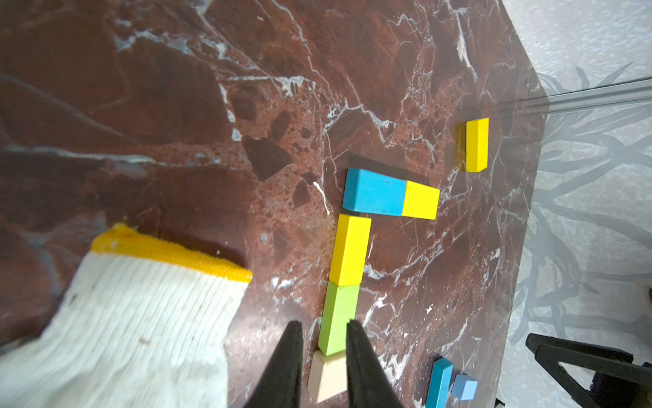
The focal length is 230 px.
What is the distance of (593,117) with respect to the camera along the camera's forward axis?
52.5 centimetres

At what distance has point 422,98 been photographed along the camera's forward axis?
22.8 centimetres

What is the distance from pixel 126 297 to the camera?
9.9cm

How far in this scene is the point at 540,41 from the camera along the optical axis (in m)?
0.42

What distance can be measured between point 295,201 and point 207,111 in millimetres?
70

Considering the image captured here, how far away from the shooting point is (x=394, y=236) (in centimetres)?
22.6

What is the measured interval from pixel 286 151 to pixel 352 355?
0.11 metres

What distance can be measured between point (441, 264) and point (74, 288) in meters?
0.33

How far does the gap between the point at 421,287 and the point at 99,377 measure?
0.27 m

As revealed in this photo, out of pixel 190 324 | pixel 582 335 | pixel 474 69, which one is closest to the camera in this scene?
pixel 190 324

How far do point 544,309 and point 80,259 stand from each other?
0.82m

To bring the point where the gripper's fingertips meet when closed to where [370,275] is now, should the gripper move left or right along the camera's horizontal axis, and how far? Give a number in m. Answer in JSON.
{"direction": "right", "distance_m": 0.043}

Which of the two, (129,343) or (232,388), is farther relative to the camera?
(232,388)

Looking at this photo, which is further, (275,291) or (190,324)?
(275,291)

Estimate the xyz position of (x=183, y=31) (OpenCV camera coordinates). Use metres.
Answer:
(-0.067, -0.076, 0.108)

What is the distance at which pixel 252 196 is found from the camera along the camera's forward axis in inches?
5.38

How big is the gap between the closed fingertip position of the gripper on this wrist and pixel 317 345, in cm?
10.3

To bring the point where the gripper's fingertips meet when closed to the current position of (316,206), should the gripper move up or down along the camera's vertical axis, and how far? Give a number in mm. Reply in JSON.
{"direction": "up", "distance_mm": 48}

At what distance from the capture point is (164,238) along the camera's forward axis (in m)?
0.11

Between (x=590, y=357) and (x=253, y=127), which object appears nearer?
(x=253, y=127)

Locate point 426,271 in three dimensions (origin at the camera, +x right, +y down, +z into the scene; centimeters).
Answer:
(12.1, 7.6, 27.2)

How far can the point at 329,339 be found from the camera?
6.75 inches

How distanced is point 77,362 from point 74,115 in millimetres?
93

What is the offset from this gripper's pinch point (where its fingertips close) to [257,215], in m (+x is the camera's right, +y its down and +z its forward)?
(-0.041, -0.043, 0.044)

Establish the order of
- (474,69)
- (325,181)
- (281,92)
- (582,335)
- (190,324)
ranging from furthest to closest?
(582,335) → (474,69) → (325,181) → (281,92) → (190,324)

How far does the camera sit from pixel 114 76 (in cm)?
9.6

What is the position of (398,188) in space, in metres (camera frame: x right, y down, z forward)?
(0.064, -0.012, 0.197)
